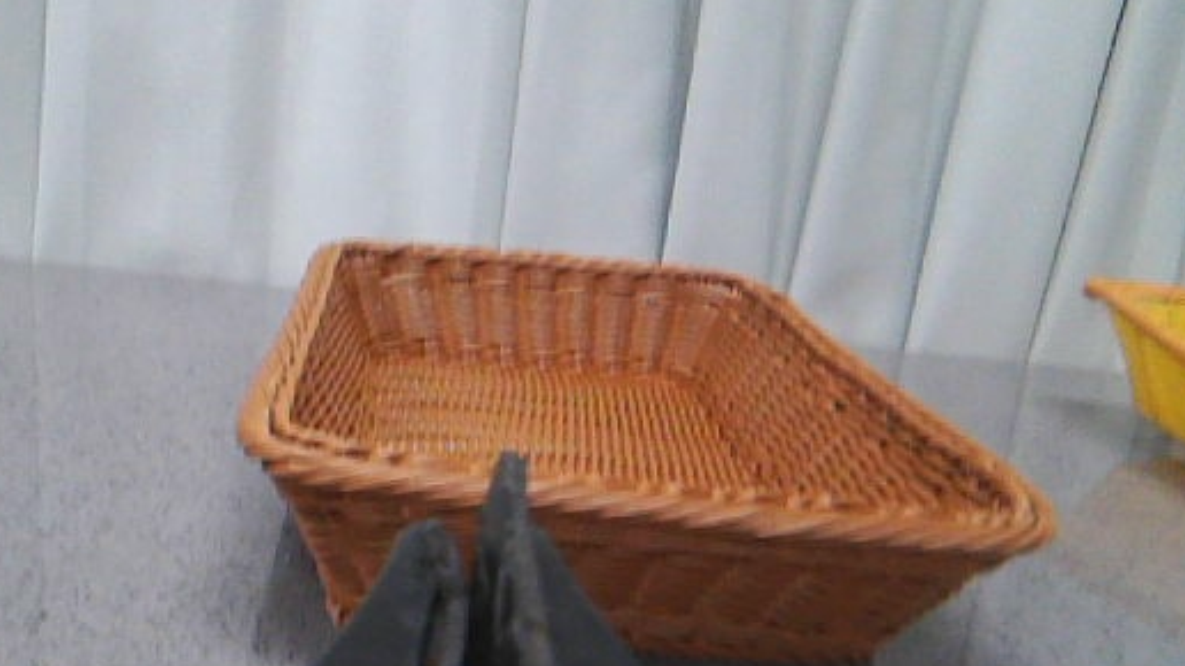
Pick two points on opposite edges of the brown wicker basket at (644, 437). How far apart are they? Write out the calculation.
Actual size ≈ 24.1 cm
Edges: (239, 418), (1042, 495)
Size in pixels = sqrt((1042 - 239)^2 + (495 - 418)^2) = 807 px
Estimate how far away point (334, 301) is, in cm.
52.7
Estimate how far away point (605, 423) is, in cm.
54.1
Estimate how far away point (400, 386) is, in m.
0.56
